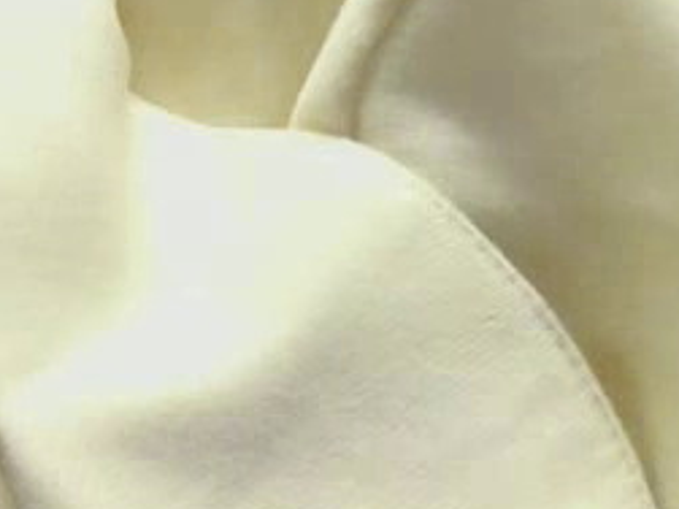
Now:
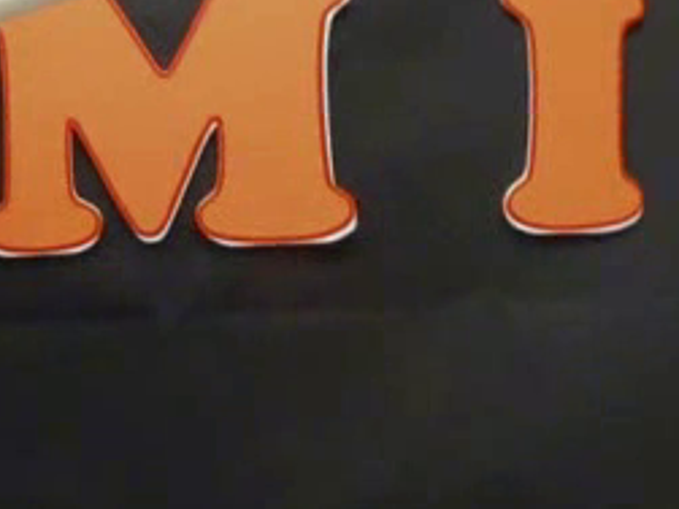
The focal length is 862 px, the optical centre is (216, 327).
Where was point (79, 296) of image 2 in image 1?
hidden
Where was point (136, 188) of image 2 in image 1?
hidden
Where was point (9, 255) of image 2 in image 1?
hidden
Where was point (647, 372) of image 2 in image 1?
out of view
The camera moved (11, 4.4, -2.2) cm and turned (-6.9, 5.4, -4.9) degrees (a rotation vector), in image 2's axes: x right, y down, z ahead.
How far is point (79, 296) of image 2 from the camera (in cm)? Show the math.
Match in image 1: hidden, so can't triangulate
Depth ≈ 84.0 cm
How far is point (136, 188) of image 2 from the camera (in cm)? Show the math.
Match in image 1: hidden, so can't triangulate
Depth ≈ 81.5 cm
